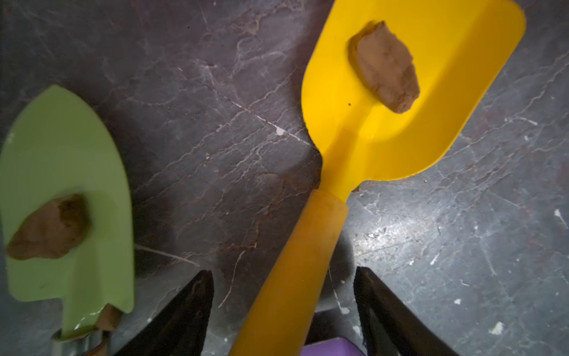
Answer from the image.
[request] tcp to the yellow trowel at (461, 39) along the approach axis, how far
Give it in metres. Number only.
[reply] 0.042
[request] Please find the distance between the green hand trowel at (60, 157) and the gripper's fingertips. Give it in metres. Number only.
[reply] 0.117
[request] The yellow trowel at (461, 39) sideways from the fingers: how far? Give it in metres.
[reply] right: 0.080
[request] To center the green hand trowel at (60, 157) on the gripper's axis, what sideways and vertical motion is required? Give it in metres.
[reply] left: 0.103, up: 0.052
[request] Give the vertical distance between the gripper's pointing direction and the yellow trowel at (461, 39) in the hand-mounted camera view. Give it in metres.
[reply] up: 0.097
